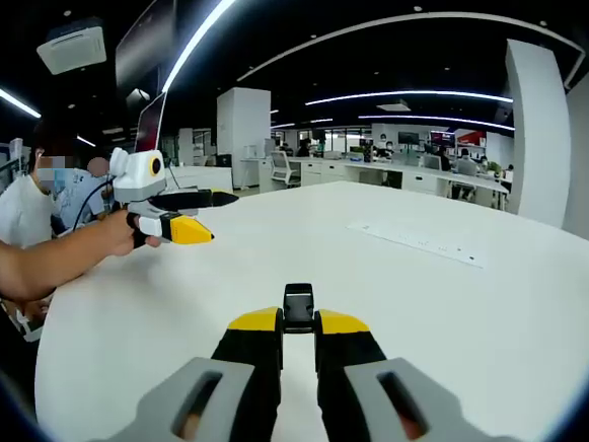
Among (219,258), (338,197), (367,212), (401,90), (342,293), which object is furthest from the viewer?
(401,90)

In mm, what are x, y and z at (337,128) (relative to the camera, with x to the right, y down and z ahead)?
(1074, -2354, 4982)

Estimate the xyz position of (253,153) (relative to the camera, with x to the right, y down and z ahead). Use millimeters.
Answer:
(-920, -1519, 4595)

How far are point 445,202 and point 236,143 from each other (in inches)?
182.37

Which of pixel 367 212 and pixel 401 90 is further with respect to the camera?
pixel 401 90

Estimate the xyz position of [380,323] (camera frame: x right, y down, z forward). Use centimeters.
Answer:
(8.5, 10.3, 18.2)

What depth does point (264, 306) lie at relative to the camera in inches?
8.54

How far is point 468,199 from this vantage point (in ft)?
10.729

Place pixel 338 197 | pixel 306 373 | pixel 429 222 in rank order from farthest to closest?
1. pixel 338 197
2. pixel 429 222
3. pixel 306 373

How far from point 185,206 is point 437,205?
74.1cm

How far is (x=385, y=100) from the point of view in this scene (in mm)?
4338

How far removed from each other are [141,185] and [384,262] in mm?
361

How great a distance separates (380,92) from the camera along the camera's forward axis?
12.927 ft

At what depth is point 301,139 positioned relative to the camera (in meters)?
5.045

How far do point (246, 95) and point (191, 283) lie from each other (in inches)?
204.60

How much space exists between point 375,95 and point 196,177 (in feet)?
14.540

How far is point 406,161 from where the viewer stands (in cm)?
379.7

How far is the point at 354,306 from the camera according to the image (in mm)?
212

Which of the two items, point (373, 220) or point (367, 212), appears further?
point (367, 212)

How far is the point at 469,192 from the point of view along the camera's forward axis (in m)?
3.245

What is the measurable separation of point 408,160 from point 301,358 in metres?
4.506

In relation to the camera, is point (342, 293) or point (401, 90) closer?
point (342, 293)

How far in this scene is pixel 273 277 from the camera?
274 millimetres
